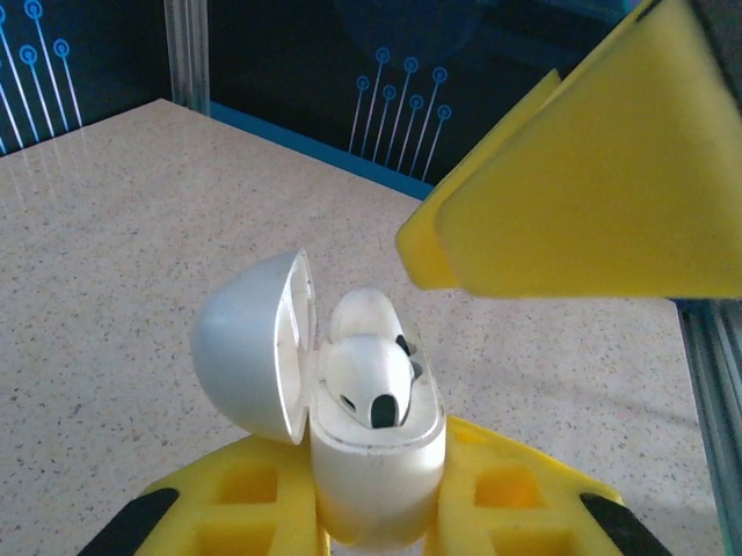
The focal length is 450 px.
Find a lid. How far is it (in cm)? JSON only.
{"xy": [256, 327], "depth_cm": 6.0}
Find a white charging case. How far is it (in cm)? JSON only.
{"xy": [263, 364], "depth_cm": 5.7}
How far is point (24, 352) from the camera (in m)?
0.305
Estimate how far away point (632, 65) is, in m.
0.048
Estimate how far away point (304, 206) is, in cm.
49.6
